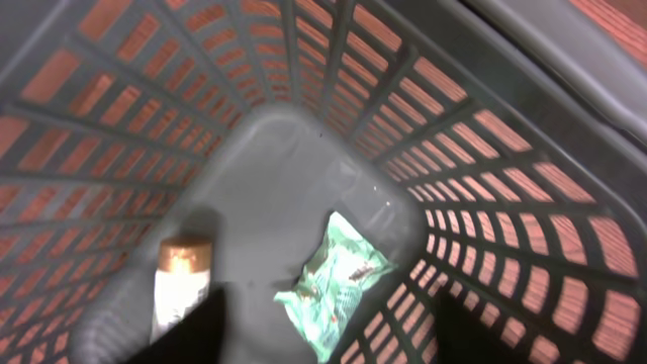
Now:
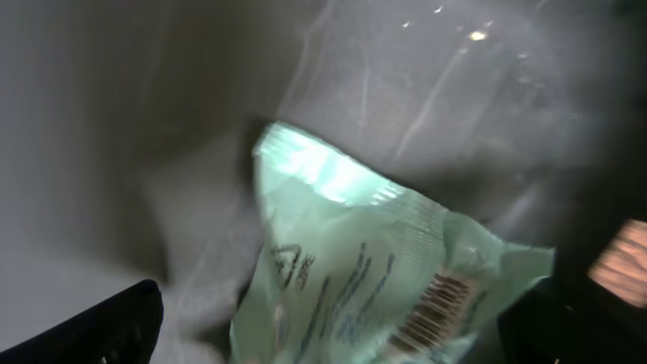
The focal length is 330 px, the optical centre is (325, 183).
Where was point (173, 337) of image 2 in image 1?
[287, 267]
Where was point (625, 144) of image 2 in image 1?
[423, 240]
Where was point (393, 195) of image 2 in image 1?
[362, 239]
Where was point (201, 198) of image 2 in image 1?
[312, 226]
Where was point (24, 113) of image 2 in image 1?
[280, 195]
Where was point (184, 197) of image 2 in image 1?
[308, 225]
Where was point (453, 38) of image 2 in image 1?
[384, 204]
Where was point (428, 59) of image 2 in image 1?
[378, 207]
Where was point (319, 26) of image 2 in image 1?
[354, 194]
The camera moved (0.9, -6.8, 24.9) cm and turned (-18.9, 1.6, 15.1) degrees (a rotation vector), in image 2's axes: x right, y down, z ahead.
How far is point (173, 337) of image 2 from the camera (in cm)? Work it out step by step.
In image 1: (287, 267)
Lens distortion: small
Without the rotation = (287, 267) rotated by (18.9, -1.6, -15.1) degrees = (287, 166)
Disparity in y = 166 - 337 = -171 px
Pixels from centre = 166 - 183 = -17 px
Depth = (focal length * move down - pixels from centre * move ahead) / disparity = (330 * (-6.8) - (-17) * 24.9) / (-171) = (-2244 - (-423.3)) / (-171) = -1820.7 / (-171) = 10.6 cm
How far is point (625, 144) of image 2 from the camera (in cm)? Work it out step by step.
In image 1: (423, 240)
Lens distortion: small
Without the rotation = (423, 240) rotated by (18.9, -1.6, -15.1) degrees = (411, 105)
Disparity in x = 411 - 625 = -214 px
Pixels from centre = 411 - 325 = 86 px
Depth = (focal length * move right - pixels from centre * move ahead) / disparity = (330 * 0.9 - 86 * 24.9) / (-214) = (297 - 2141.4) / (-214) = -1844.4 / (-214) = 8.6 cm
